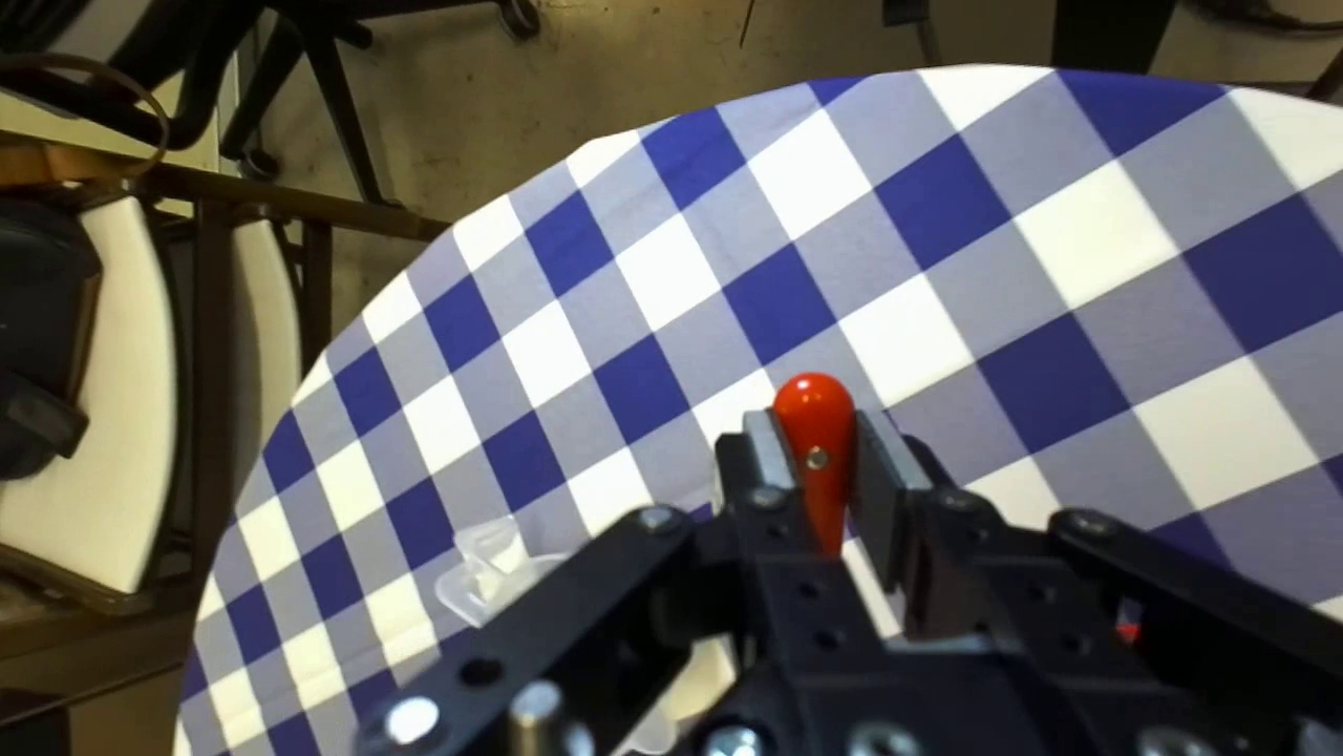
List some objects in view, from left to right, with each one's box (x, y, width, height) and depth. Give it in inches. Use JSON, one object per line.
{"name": "black bag", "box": [0, 198, 101, 282], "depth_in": 33.2}
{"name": "wooden chair", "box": [0, 133, 448, 620], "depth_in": 38.8}

